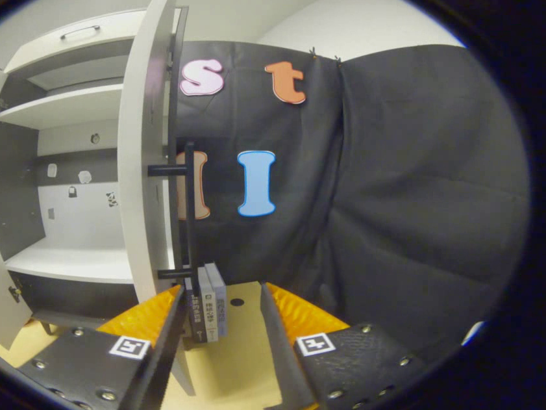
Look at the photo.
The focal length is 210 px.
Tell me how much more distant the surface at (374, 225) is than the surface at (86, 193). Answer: 38.1 cm farther.
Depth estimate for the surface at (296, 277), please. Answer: Roughly 118.1 cm.
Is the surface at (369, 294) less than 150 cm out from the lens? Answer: Yes.
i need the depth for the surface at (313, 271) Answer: Its depth is about 119.8 cm.
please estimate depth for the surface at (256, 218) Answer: Close to 96.7 cm.
